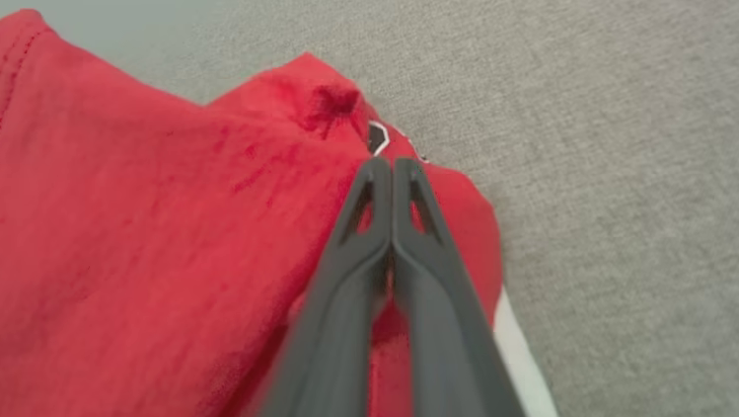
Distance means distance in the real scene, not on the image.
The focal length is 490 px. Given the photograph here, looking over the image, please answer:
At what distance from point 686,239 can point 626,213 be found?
0.051ft

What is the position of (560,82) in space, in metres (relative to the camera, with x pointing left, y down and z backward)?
(-0.066, -0.043, -0.159)

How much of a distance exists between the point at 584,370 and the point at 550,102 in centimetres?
8.4

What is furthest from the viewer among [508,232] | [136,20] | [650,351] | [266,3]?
[136,20]

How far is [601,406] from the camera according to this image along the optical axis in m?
0.111

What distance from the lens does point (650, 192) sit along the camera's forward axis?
0.129 metres

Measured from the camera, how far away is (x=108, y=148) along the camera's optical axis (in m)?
0.119

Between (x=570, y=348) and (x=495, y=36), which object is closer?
(x=570, y=348)

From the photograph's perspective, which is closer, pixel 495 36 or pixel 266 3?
pixel 495 36

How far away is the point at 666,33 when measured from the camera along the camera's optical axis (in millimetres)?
154

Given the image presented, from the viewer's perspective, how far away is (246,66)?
0.255 meters

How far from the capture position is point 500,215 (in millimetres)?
142

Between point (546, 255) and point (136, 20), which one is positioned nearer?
point (546, 255)

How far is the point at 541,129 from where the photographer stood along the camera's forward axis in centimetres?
15.2

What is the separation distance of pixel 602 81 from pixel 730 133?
0.134ft

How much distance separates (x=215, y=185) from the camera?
0.385ft

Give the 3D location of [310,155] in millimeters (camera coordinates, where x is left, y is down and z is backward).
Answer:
(15, -13, -117)

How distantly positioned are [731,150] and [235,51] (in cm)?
24.4

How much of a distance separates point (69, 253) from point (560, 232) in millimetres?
124

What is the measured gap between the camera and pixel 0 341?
0.386 feet

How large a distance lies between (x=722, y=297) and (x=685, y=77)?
0.071 meters

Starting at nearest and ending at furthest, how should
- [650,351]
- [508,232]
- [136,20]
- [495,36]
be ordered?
[650,351] → [508,232] → [495,36] → [136,20]

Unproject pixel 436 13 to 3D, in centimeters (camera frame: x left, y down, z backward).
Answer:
(-3.0, -8.9, -21.1)
